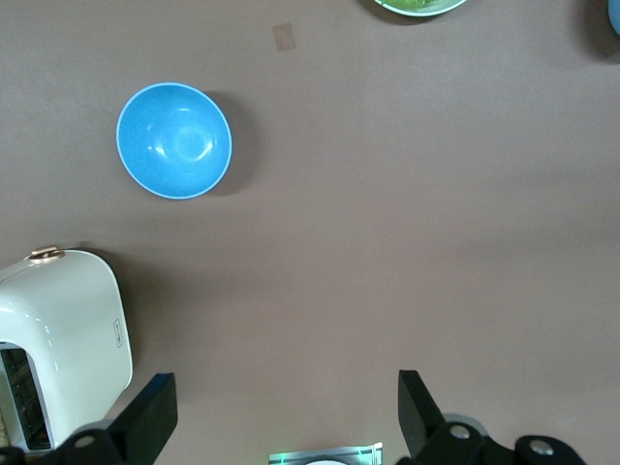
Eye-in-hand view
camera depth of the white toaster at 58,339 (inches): 16.0
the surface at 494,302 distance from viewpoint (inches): 22.9
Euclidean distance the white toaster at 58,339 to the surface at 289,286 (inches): 11.3
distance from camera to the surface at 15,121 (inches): 18.8
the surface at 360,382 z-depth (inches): 23.9
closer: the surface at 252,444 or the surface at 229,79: surface at 229,79
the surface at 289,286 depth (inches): 21.9
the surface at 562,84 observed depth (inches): 19.6
